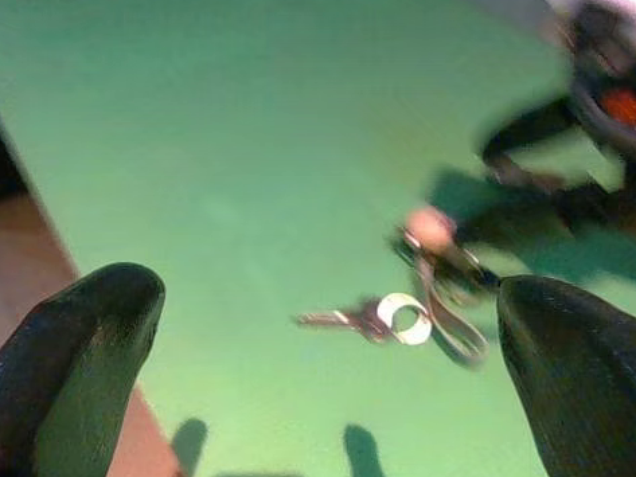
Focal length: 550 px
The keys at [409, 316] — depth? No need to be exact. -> ~30 cm
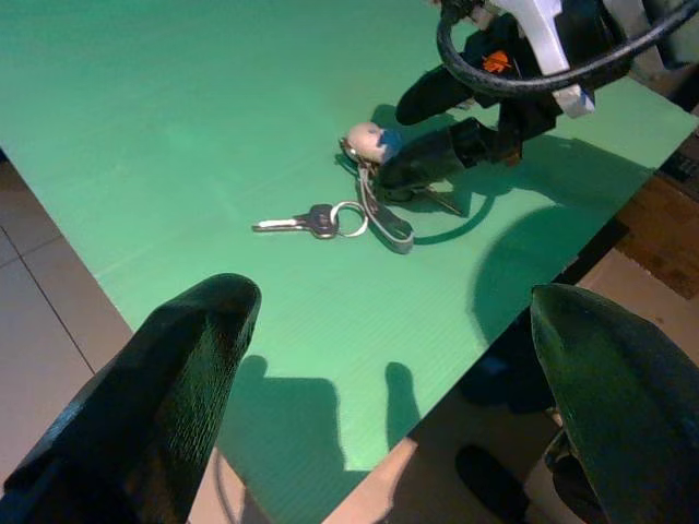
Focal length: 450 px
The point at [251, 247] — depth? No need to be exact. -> ~25 cm
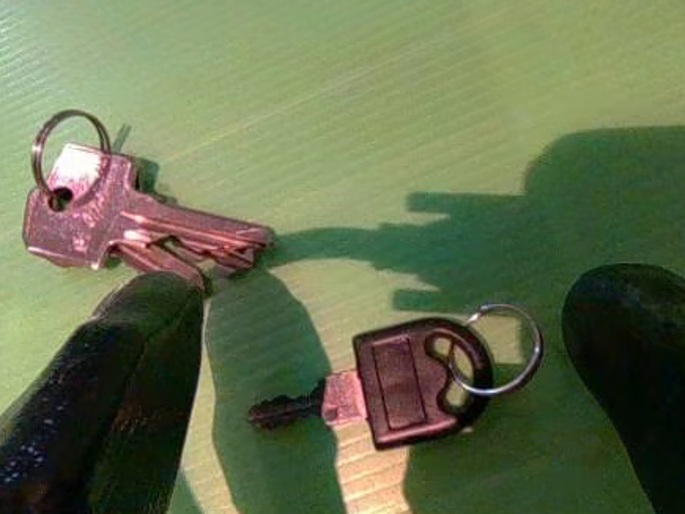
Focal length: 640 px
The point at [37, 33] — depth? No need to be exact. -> ~15 cm
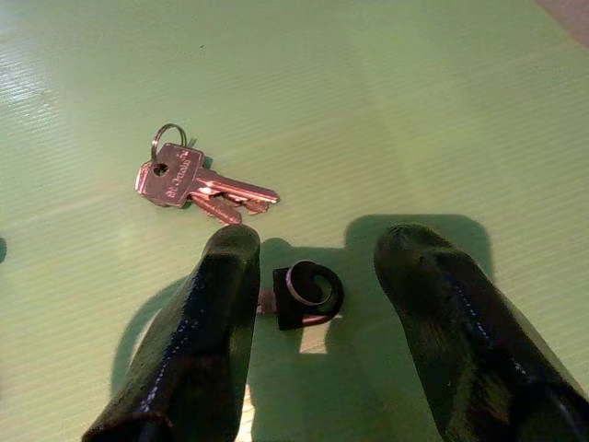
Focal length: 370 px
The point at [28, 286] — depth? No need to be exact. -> ~13 cm
